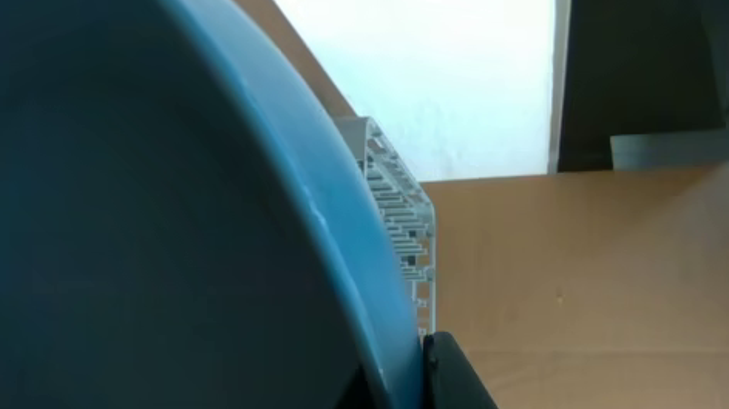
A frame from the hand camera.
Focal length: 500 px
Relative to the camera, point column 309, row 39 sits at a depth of 74.6 cm.
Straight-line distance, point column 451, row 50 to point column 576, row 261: 65.6 cm.
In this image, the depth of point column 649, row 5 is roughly 74.5 cm.
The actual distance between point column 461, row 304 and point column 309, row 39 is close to 74.4 cm.
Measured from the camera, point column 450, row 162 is 124.7 cm away.
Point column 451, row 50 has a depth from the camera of 77.6 cm.
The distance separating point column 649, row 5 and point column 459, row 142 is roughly 48.0 cm.
